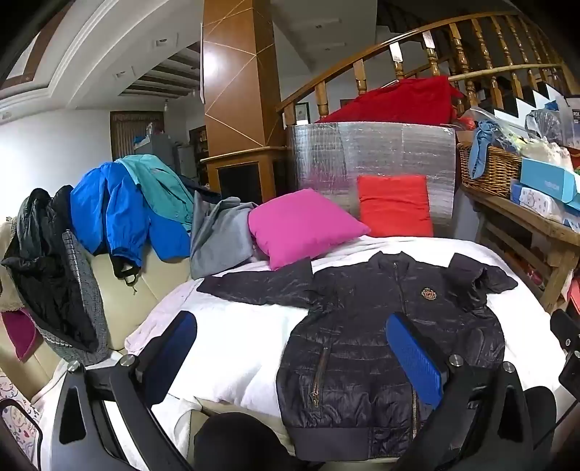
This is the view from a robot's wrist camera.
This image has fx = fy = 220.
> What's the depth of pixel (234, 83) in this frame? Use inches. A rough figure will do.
Approximately 39 inches
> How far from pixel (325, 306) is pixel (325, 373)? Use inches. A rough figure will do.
Approximately 8 inches
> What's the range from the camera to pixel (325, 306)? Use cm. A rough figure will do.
Approximately 54 centimeters
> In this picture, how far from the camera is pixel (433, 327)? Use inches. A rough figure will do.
Approximately 16 inches
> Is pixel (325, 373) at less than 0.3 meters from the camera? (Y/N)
N
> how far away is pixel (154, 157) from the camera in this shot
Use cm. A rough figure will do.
Approximately 83 centimeters
